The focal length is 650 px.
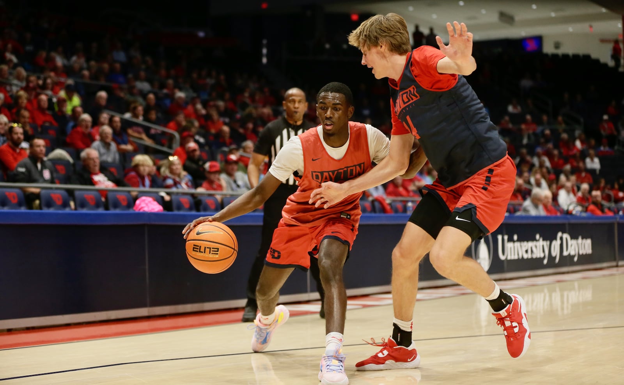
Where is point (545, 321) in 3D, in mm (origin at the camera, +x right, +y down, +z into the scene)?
(2047, 1132, 5695)

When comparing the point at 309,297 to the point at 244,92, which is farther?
the point at 244,92

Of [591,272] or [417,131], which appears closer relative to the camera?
[417,131]

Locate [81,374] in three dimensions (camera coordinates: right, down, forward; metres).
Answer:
(-1.30, 1.03, 3.67)

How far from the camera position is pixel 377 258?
28.2 feet

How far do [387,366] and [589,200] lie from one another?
1369 cm

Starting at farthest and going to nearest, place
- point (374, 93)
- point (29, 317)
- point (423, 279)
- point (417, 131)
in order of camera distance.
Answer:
point (374, 93)
point (423, 279)
point (29, 317)
point (417, 131)

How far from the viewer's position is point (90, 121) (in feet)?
33.9

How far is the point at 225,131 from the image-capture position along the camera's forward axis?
43.2 ft

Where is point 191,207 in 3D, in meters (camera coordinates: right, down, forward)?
(-1.57, 0.19, 8.51)

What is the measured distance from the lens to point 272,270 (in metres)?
4.13

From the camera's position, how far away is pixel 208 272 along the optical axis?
3977mm

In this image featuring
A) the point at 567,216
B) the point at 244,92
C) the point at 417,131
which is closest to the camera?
the point at 417,131

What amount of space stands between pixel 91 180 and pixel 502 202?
635 cm

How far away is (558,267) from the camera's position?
470 inches

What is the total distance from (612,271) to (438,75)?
10439 millimetres

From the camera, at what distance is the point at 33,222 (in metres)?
5.59

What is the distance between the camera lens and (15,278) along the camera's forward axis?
5.44 m

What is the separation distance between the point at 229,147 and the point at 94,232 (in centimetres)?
697

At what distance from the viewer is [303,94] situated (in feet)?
19.9

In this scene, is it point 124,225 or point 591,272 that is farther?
point 591,272

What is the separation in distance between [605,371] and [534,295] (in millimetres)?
4794

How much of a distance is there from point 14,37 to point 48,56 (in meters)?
1.06
